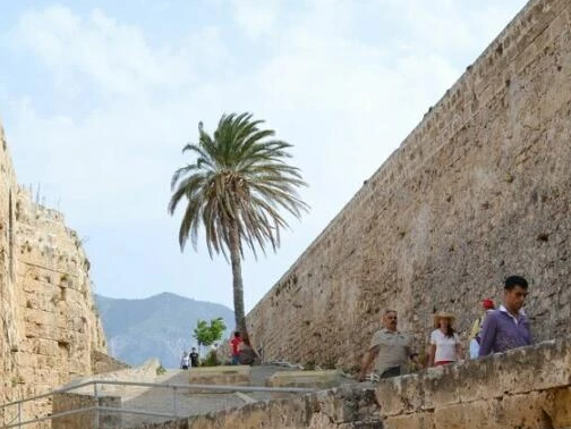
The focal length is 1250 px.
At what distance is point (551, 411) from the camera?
4.77 meters

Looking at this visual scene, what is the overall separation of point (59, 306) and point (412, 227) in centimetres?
554

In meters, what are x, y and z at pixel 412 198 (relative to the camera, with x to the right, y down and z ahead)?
(1.64, -0.21, 16.01)

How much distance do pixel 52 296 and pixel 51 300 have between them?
0.08 meters

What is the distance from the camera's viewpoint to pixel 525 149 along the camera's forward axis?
11.9m

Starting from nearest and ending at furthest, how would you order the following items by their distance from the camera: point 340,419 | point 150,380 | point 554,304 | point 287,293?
point 340,419 → point 554,304 → point 150,380 → point 287,293

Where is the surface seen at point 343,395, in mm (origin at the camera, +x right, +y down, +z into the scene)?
(288, 890, 6144)

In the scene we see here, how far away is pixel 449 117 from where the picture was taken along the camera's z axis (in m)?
14.5

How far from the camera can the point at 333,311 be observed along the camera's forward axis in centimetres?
2068

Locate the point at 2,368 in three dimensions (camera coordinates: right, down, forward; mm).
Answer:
(-3146, 1709, 13955)

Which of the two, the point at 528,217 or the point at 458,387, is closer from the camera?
the point at 458,387

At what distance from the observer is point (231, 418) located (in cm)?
729

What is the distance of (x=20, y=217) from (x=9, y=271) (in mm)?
2068

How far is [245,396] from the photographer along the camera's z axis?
14753 millimetres

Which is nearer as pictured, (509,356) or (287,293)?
(509,356)

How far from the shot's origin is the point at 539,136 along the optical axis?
11586 mm

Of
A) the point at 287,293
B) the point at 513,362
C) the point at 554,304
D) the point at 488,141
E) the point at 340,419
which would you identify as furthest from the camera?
the point at 287,293

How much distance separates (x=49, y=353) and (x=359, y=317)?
4655 mm

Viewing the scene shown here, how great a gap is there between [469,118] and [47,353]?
7180 millimetres

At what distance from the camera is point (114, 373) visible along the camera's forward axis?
63.1 feet

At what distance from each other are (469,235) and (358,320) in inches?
218

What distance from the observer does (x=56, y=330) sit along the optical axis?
58.5 ft

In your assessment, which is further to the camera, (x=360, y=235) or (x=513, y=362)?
(x=360, y=235)
